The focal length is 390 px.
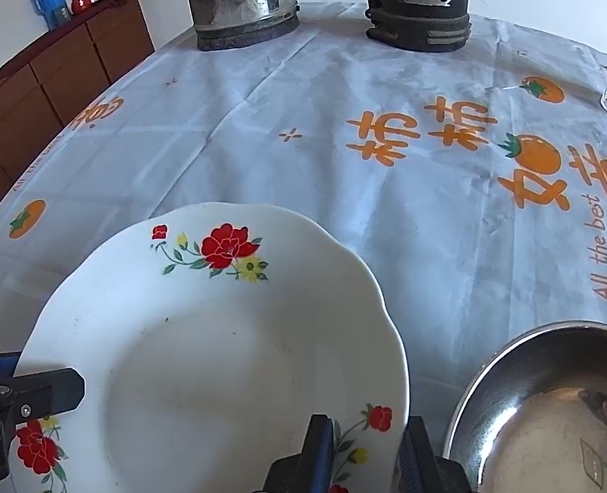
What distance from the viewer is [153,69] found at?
0.530 metres

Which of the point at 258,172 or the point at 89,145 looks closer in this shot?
the point at 258,172

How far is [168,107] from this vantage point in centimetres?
42.2

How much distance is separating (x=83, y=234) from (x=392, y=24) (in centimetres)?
41.7

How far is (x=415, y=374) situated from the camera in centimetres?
18.8

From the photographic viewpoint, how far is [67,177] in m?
0.379

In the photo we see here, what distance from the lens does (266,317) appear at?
0.543 feet

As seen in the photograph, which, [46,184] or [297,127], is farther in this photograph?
[46,184]

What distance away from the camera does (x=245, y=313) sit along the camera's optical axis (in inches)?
6.69

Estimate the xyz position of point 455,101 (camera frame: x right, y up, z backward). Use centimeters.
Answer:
(14.2, 15.0, -34.9)

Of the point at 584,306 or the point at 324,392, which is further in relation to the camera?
the point at 584,306

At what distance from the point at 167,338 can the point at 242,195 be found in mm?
148

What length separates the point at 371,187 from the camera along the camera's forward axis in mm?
280

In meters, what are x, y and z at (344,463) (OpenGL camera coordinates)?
(0.012, -0.067, -0.108)

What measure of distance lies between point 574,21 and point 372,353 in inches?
70.95

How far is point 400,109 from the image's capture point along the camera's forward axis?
0.345m

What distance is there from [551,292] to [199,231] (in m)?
0.206

